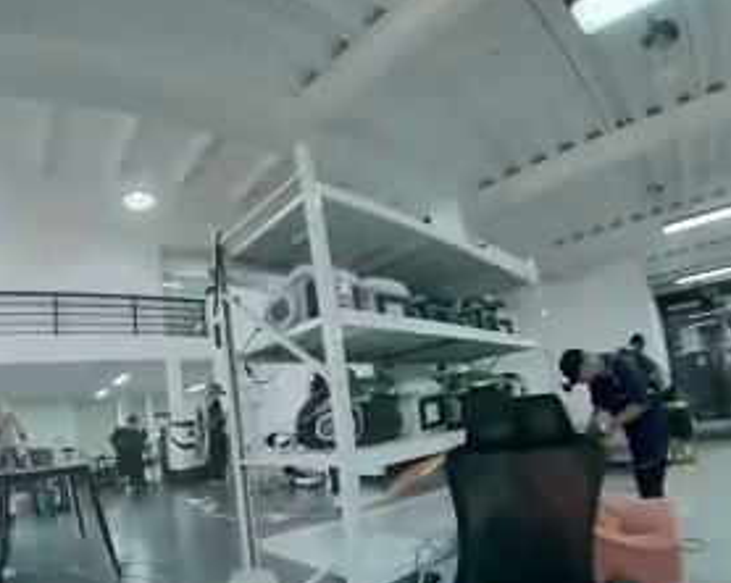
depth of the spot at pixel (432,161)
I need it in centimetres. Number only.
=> 323
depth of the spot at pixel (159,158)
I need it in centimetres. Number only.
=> 582
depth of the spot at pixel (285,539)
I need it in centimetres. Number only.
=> 137
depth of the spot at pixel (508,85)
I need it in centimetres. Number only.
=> 250
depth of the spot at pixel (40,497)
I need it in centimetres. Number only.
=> 322
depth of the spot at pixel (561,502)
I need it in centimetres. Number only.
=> 114
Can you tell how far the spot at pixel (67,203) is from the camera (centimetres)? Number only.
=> 595
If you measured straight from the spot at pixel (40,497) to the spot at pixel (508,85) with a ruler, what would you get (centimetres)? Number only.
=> 599
